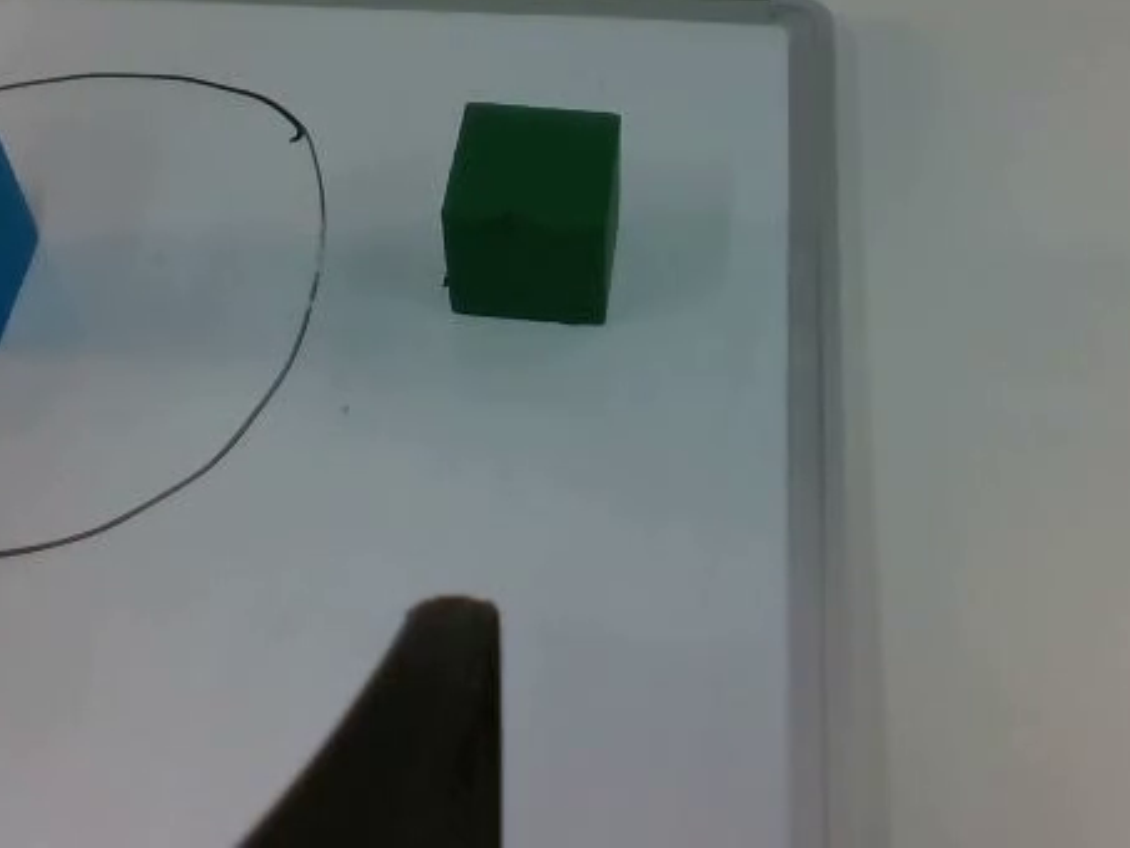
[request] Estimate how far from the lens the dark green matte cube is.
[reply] Approx. 449 mm.
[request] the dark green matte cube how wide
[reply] Approx. 52 mm.
